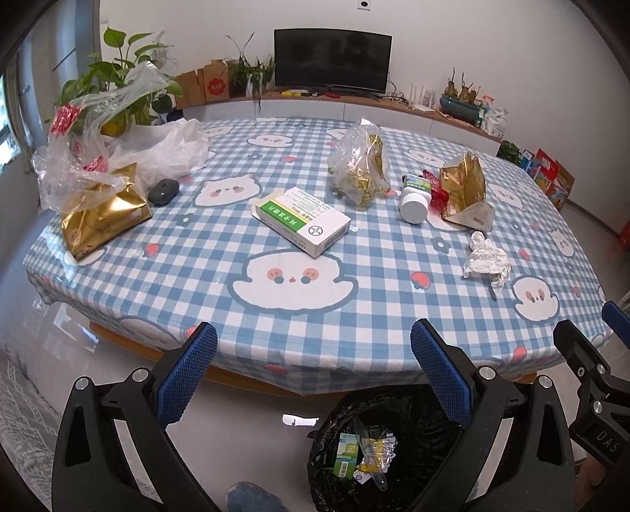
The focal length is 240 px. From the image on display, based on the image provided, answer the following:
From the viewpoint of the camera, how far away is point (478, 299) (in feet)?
0.75

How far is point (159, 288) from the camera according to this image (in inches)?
8.92

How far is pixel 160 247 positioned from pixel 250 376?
0.641 ft

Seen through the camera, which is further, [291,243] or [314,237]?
[291,243]

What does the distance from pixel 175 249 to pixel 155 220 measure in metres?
0.09

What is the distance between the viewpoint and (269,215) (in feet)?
0.91

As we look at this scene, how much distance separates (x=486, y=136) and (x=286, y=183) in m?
1.64

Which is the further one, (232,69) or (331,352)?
(232,69)

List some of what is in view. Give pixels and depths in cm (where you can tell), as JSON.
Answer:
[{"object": "medicine box", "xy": [301, 220], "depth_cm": 26.7}, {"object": "clear bag", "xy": [360, 167]}]

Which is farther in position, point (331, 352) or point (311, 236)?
point (311, 236)

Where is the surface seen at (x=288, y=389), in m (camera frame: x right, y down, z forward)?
(-0.028, 0.150, 0.249)

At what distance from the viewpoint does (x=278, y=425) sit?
0.51 m

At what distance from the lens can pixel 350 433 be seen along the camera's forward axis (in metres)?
0.46

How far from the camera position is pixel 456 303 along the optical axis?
0.23m

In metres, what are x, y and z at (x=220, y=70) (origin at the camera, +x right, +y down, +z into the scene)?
(-0.574, -1.174, 1.090)

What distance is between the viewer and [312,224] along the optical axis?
265mm

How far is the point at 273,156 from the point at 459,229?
0.34m

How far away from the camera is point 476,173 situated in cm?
29.4
